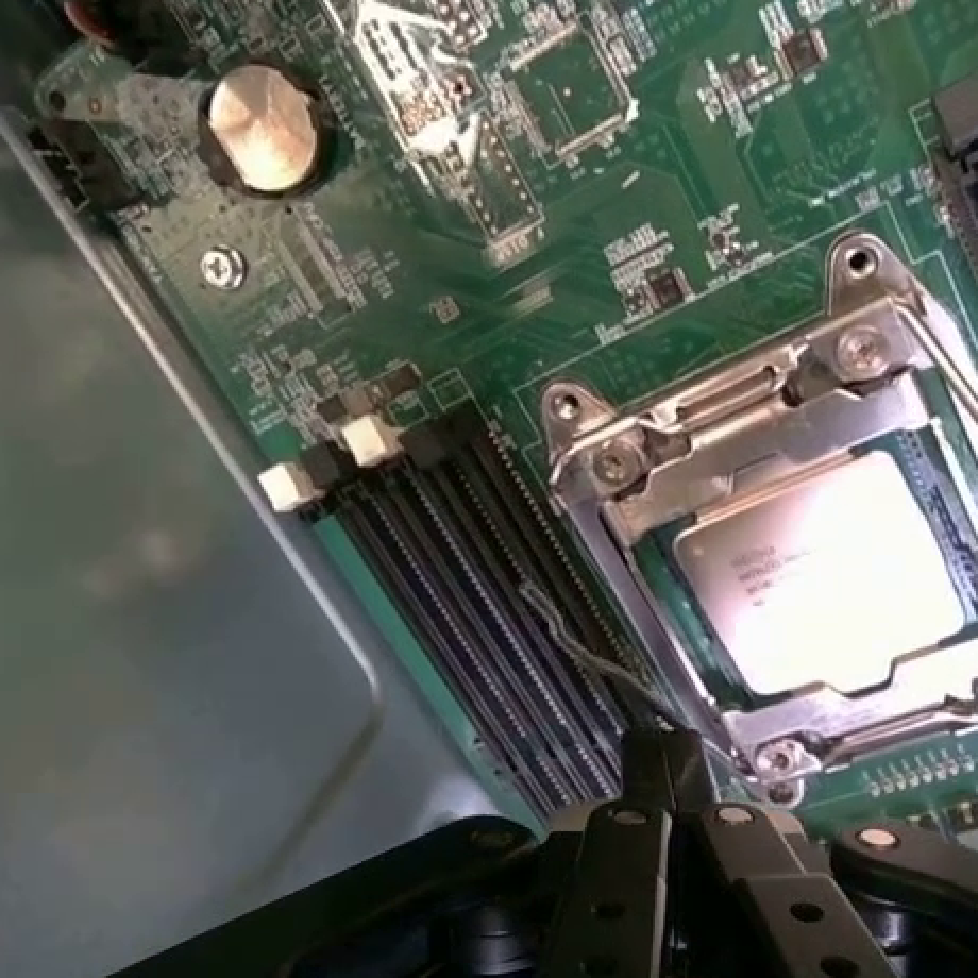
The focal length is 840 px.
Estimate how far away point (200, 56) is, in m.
0.143
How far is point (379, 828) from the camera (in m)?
0.164
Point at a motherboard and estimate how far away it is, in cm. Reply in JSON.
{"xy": [549, 275], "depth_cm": 14.7}
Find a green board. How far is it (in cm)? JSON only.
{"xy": [653, 137], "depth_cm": 13.6}
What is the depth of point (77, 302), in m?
0.149
